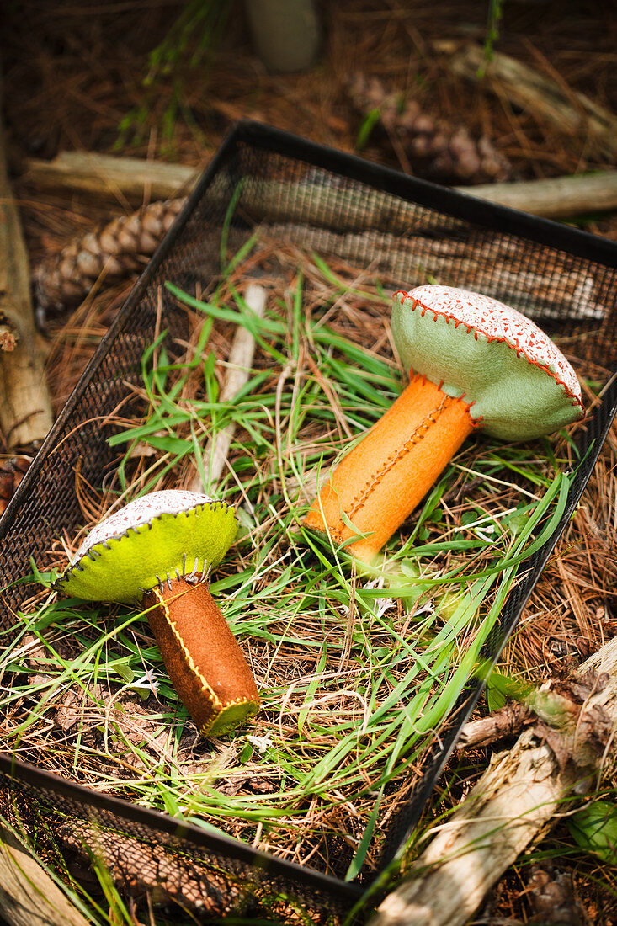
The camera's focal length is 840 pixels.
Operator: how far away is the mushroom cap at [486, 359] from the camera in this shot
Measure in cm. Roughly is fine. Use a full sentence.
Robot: The mushroom cap at [486, 359] sits 36 centimeters from the camera.
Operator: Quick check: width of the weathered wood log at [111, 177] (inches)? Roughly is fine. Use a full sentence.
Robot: The weathered wood log at [111, 177] has a width of 1 inch.
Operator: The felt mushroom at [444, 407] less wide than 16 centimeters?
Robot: yes
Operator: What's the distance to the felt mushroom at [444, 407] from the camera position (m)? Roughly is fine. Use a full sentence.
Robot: In camera coordinates, the felt mushroom at [444, 407] has a depth of 0.38 meters.
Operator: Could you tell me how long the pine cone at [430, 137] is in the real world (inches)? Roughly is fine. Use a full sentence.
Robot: The overall length of the pine cone at [430, 137] works out to 4 inches.
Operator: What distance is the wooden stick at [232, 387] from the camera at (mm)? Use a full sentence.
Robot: The depth of the wooden stick at [232, 387] is 442 millimeters.
